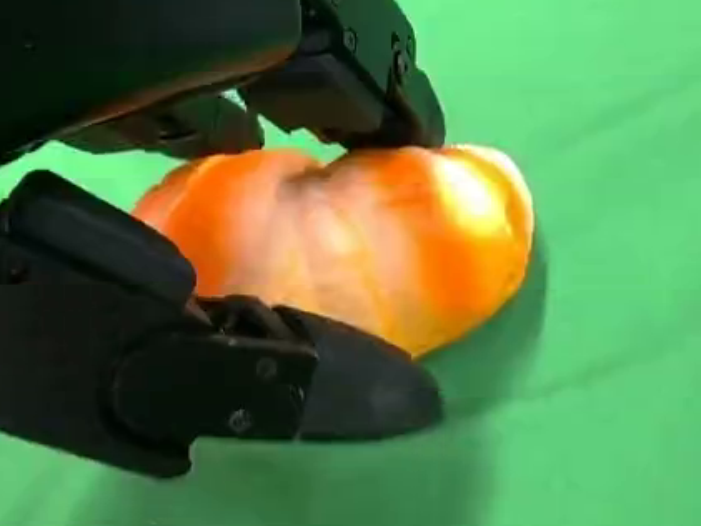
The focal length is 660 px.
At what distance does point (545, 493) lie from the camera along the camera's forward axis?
128 millimetres

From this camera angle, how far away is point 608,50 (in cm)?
25.4

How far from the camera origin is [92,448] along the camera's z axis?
8.8 cm

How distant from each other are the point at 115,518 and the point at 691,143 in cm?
18.7

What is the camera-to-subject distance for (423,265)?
141mm

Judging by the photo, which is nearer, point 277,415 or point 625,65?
point 277,415

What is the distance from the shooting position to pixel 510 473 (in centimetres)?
13.3

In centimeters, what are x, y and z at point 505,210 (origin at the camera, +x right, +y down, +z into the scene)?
(3.5, -1.2, 15.1)

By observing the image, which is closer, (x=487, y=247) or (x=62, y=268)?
(x=62, y=268)

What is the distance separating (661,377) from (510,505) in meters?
0.043

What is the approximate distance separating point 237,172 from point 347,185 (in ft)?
0.079

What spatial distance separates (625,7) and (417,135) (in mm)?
187

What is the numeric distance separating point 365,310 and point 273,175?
0.118 ft

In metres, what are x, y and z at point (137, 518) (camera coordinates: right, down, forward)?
(-0.047, 0.056, 0.143)

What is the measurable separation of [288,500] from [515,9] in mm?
253

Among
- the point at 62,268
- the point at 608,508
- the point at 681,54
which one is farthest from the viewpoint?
the point at 681,54

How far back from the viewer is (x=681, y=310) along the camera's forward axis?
153 mm

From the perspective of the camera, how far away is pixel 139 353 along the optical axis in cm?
8.8

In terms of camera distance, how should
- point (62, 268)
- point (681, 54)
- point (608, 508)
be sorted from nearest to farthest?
1. point (62, 268)
2. point (608, 508)
3. point (681, 54)

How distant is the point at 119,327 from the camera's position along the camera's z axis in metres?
0.087

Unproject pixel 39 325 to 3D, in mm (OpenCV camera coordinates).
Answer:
(-40, 8, 82)

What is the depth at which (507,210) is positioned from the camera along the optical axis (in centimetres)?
15.2

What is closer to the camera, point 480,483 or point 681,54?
point 480,483
